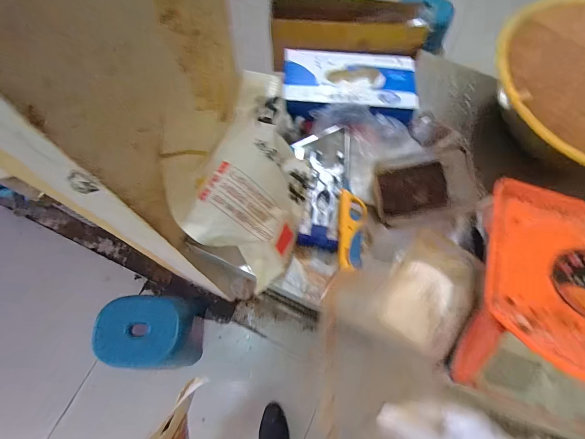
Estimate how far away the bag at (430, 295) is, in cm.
48.2
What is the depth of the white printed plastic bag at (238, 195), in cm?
46.3
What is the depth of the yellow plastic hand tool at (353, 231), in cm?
52.6
